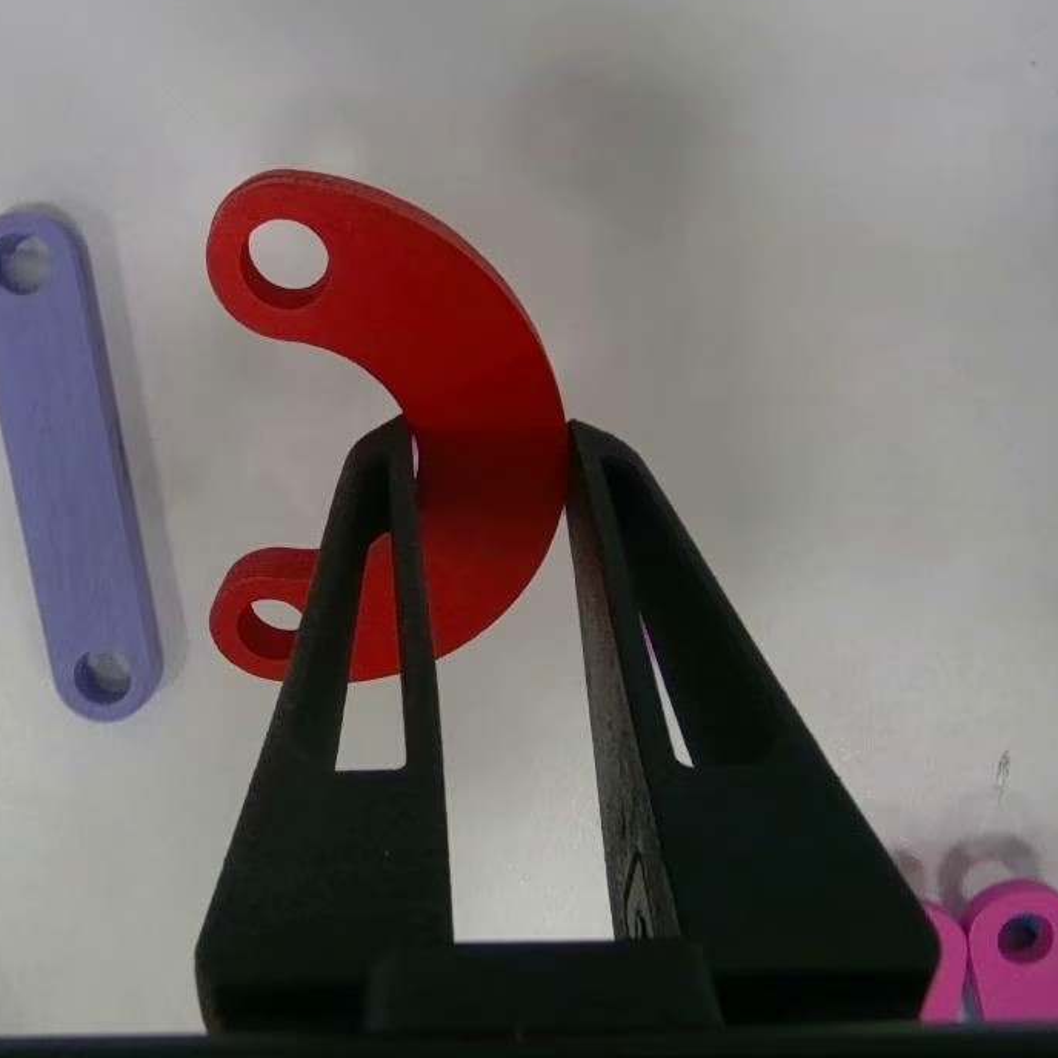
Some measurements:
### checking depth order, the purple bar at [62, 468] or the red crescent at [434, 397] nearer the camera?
The red crescent.

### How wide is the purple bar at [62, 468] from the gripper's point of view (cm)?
2.0 cm.

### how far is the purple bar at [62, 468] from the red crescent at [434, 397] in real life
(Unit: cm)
7.9 cm.

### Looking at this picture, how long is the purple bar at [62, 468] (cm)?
8.8 cm.

